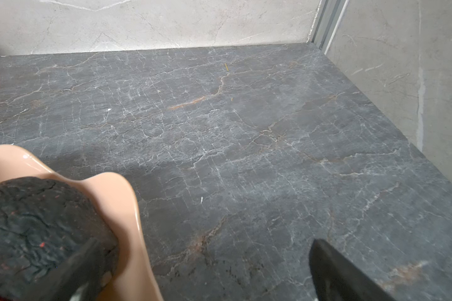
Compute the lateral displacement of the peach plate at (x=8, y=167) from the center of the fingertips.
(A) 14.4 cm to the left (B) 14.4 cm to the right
(A) 14.4 cm to the left

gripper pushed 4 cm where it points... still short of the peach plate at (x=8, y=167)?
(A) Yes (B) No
(A) Yes

